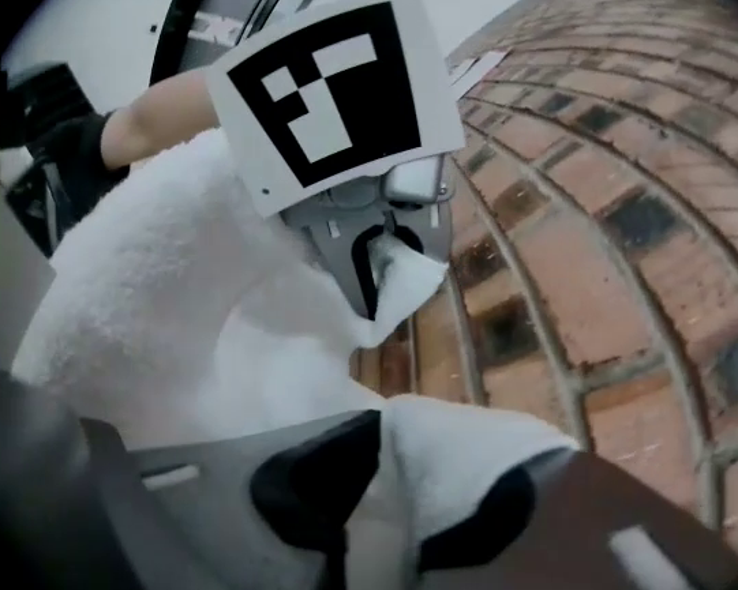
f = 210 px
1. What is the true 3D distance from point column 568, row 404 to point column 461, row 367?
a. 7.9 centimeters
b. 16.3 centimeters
a
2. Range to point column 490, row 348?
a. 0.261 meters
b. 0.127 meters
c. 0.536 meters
b
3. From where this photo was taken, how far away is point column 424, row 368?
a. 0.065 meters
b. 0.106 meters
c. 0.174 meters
c
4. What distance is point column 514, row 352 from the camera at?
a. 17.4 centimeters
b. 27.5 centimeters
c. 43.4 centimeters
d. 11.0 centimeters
d
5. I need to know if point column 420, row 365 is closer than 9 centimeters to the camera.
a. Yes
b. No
b
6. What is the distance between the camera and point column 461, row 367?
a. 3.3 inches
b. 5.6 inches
b
